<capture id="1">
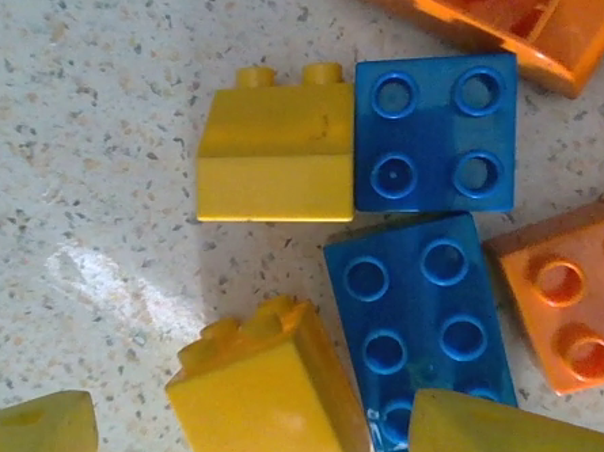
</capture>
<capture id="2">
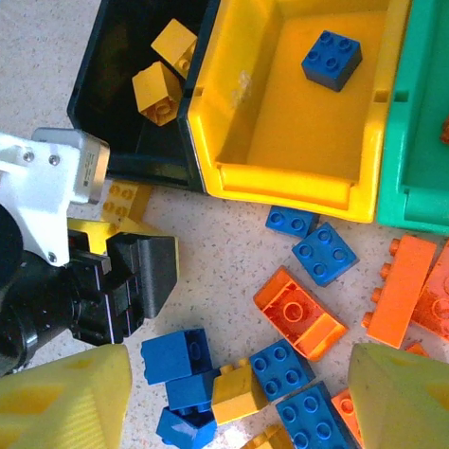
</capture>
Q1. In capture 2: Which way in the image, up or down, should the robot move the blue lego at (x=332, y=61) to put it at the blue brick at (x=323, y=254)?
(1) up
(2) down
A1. 2

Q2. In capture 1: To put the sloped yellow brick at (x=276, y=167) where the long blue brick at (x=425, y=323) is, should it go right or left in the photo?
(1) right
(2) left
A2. 1

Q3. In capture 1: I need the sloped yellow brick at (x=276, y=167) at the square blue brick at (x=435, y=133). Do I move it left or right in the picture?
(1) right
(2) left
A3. 1

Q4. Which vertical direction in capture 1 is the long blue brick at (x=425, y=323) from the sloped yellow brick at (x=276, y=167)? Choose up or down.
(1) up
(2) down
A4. 2

